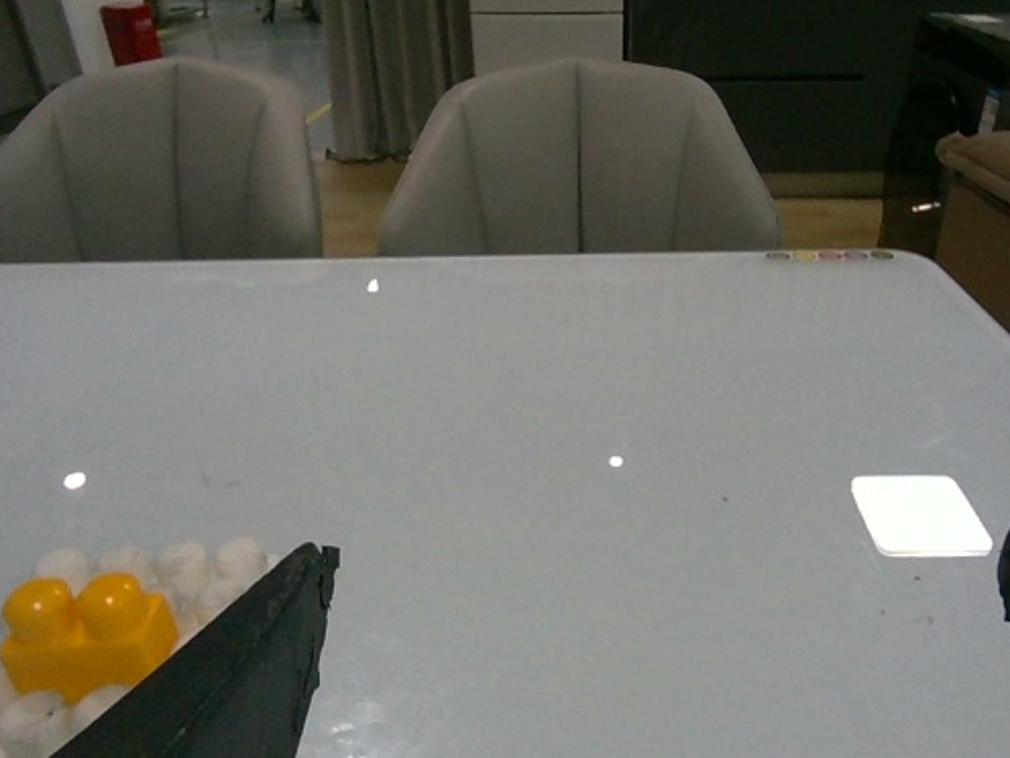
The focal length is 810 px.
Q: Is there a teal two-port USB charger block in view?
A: No
